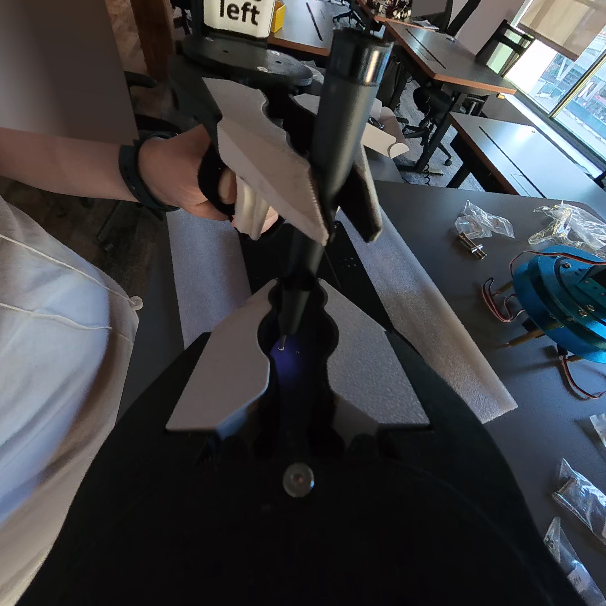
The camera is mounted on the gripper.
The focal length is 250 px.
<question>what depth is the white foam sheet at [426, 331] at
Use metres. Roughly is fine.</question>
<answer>0.27</answer>
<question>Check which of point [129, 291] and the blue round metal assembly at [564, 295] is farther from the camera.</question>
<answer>point [129, 291]</answer>
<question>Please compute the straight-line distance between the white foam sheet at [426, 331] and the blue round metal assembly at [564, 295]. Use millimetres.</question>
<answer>120</answer>
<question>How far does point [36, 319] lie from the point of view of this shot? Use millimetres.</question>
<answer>174</answer>
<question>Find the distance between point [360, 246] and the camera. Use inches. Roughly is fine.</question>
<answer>12</answer>
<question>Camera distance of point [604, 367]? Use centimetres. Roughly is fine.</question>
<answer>30</answer>
